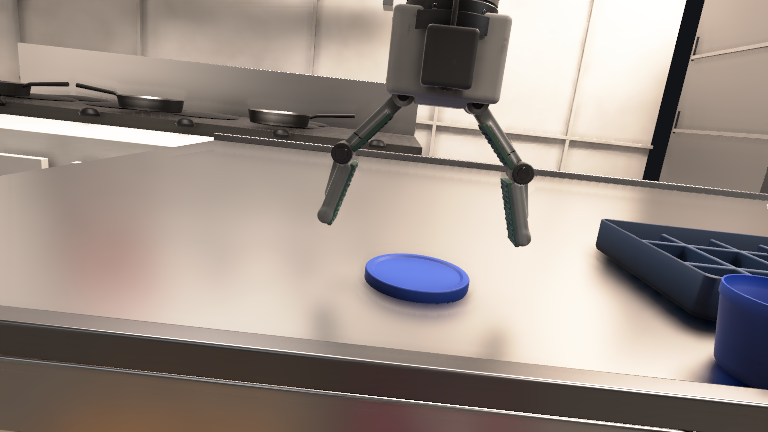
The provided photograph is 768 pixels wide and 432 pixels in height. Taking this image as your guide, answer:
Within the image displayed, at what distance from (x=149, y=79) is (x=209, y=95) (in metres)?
0.382

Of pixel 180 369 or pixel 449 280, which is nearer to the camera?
pixel 180 369

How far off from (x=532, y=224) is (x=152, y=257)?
1.467ft

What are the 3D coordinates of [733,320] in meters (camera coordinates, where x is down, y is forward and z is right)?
(0.059, 0.250, 0.197)

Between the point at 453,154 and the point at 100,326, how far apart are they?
3.123 meters

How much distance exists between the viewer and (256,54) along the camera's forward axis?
3092 mm

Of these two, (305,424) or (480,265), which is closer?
(305,424)

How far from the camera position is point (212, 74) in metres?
2.754

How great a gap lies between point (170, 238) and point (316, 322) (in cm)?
18.9

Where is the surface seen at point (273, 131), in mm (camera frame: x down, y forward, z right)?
(-366, 1922, -478)

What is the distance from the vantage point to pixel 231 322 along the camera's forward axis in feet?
0.827

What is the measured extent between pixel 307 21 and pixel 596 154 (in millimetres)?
2239

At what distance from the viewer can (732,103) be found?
2.368 meters

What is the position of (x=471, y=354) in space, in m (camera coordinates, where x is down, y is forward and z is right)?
(0.077, 0.246, 0.049)

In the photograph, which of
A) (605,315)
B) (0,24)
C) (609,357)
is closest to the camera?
(609,357)

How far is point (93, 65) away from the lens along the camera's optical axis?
2.760 m

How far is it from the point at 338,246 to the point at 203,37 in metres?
3.189

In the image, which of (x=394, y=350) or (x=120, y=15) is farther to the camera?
(x=120, y=15)

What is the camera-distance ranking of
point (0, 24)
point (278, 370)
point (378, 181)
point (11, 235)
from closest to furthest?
point (278, 370)
point (11, 235)
point (378, 181)
point (0, 24)

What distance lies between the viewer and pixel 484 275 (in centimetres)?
37.3

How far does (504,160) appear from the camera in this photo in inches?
12.48

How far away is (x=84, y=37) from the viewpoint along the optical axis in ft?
10.152

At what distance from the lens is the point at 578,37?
9.890 ft
